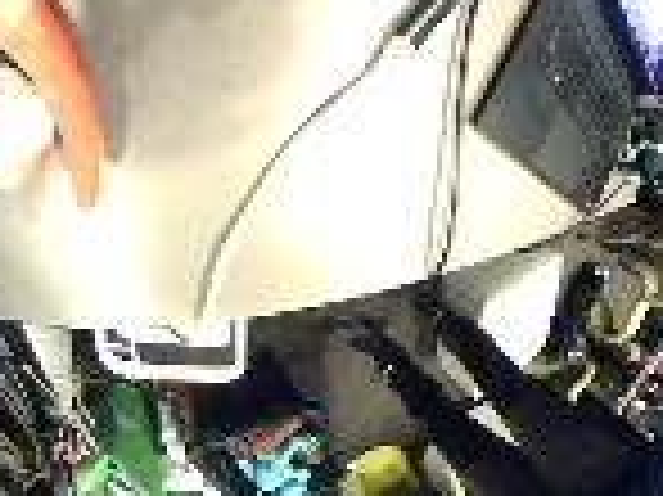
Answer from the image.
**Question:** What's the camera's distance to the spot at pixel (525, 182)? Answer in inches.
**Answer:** Roughly 14.1 inches.

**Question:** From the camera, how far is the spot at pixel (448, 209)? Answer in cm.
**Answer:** Roughly 32.0 centimetres.

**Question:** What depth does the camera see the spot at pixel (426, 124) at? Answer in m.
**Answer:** Roughly 0.261 metres.

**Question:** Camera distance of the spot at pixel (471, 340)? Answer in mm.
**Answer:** Roughly 975 millimetres.

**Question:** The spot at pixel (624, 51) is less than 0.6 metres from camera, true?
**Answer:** Yes.

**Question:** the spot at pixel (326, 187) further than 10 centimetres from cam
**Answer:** Yes.

